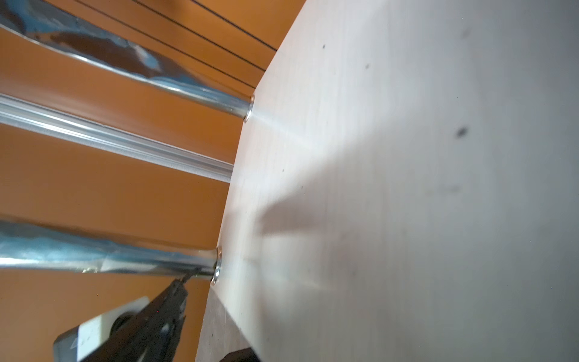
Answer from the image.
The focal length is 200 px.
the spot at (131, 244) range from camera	16 centimetres
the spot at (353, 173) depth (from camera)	6 centimetres
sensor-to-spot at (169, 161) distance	55 centimetres
